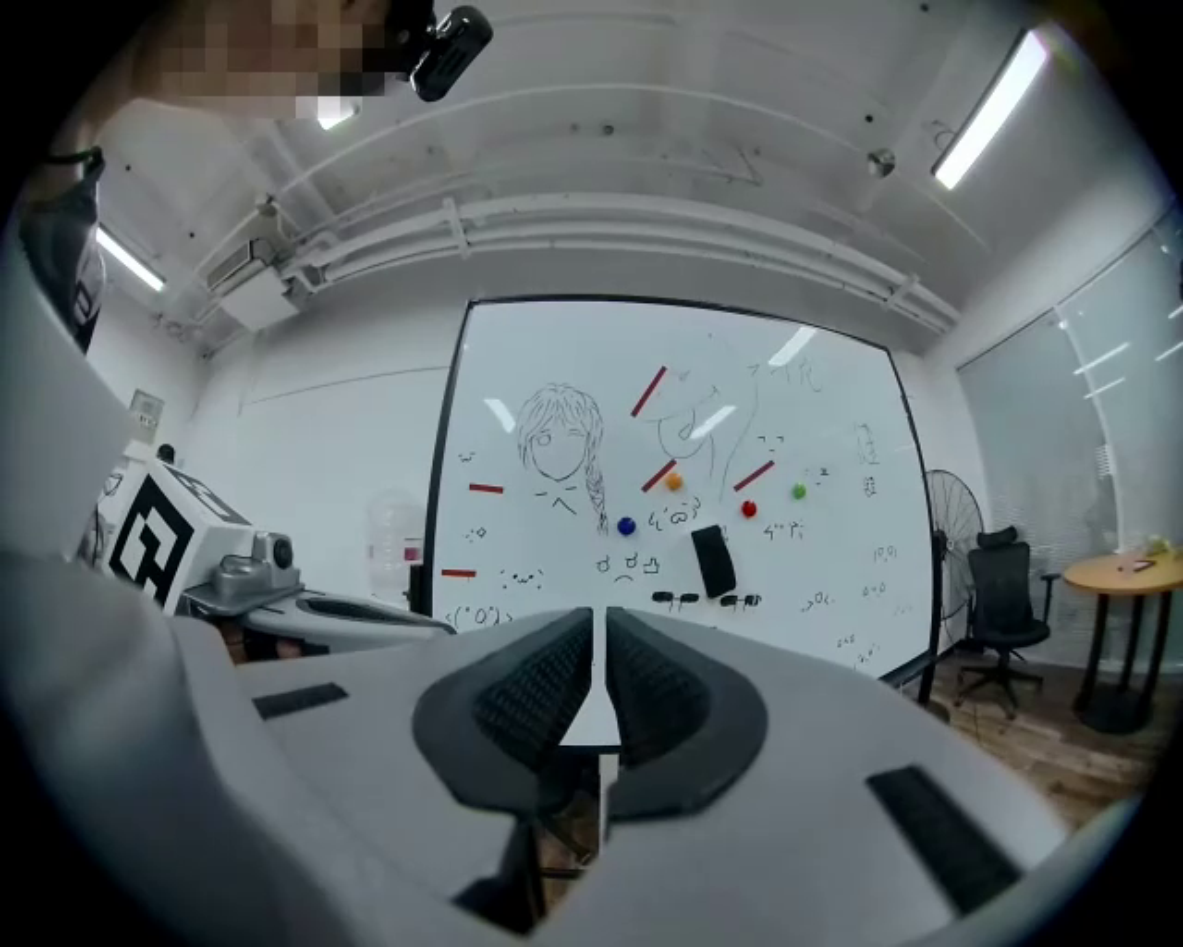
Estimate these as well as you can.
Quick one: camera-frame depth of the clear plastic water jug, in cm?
Around 109.4 cm
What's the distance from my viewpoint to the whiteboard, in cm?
Around 48.1 cm
